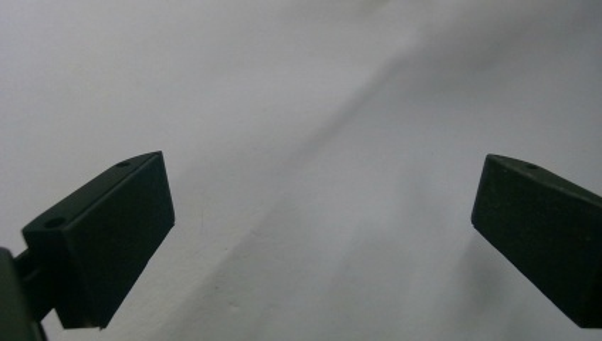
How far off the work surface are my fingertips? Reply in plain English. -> To bring its tips level with the work surface, the hand must descend 2.5 cm.
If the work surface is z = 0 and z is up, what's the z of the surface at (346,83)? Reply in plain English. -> Relative to the work surface, the height of the surface at (346,83) is 0.0 cm.
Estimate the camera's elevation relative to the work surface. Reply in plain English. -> The lens's height over the work surface is 12.0 cm.
